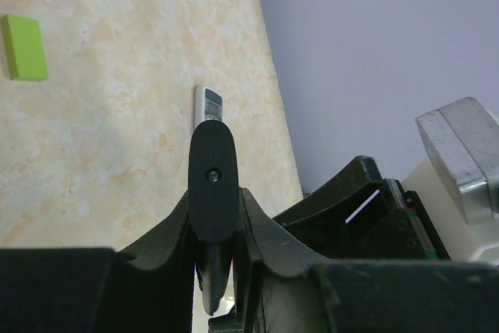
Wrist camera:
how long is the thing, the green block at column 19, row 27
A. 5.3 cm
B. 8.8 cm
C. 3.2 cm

A. 5.3 cm

